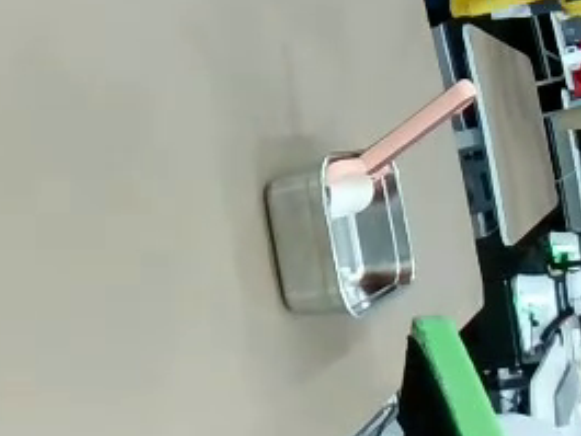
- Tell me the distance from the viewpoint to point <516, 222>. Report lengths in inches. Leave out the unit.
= 84.9
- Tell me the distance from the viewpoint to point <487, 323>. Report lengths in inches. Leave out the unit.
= 79.8
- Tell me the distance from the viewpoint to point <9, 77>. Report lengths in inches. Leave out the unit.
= 15.2
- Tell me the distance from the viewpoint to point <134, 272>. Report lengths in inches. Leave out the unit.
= 18.0
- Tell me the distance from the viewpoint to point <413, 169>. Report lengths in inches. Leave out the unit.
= 38.6
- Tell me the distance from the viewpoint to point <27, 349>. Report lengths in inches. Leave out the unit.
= 14.6
